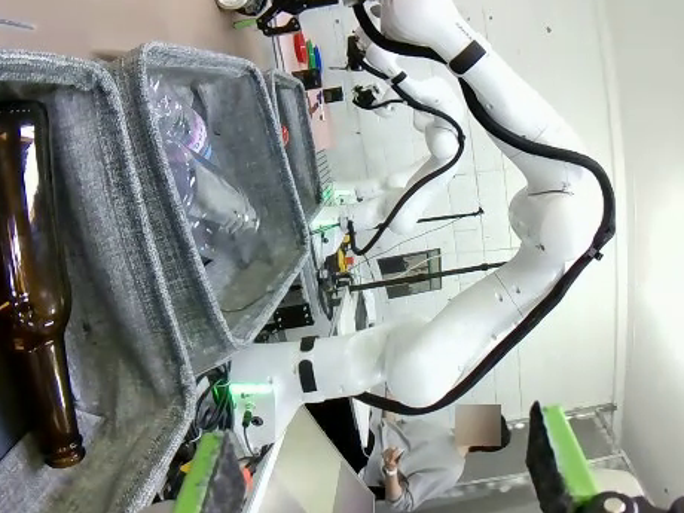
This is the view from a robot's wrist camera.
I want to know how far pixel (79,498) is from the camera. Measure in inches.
Approx. 10.2in

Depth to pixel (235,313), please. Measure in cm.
Approx. 43.0cm

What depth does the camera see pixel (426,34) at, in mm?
Approx. 692mm

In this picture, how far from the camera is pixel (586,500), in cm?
Approx. 9.0cm

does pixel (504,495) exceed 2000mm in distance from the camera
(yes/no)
Yes

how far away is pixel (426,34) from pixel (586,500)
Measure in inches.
Approx. 27.6in

